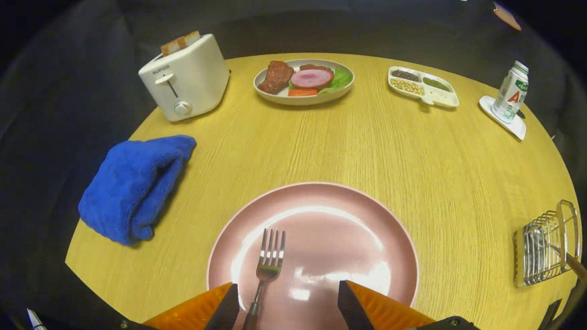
The image puts the pink plate near column 351, row 233 at a depth of 21.1 centimeters.
The range from the camera to the counter near column 458, row 173 is 25.3 centimeters.
The estimated depth of the fork near column 260, row 290 from the camera is 17.6 centimeters.
Relative to the camera, the spot at column 175, row 88 sits at a depth of 32.4 centimeters.
The camera sees the spot at column 220, row 116 at a depth of 40.0 centimeters.
Seen from the camera, the spot at column 423, row 177 lies at a depth of 25.8 centimeters.
Checking the spot at column 116, row 251 against the spot at column 159, row 81, the one with less depth is the spot at column 116, row 251.
From the lens, the spot at column 441, row 267 is about 17.5 centimeters away.
